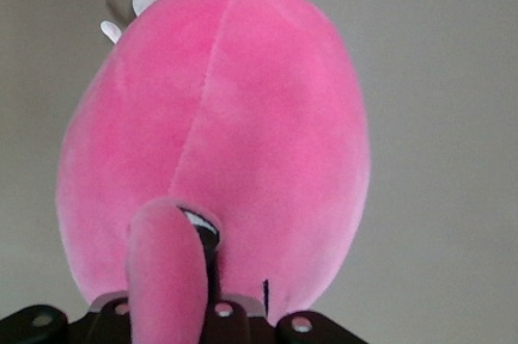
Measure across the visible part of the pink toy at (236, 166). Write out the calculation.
Physical span: about 13.3 cm
Edges: (67, 254), (361, 102)
Apparent span = sqrt((361 - 67)^2 + (254 - 102)^2) = 331 px
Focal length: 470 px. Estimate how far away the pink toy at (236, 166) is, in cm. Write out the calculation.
Depth = focal length * physical span / apparent span = 470 * 13.3 / 331 = 18.9 cm
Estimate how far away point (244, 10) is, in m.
0.197
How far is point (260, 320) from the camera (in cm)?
11.9
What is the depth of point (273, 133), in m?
0.175
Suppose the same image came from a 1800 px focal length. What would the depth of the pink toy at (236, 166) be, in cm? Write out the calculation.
Depth = focal length * physical span / apparent span = 1800 * 13.3 / 331 = 72.3 cm
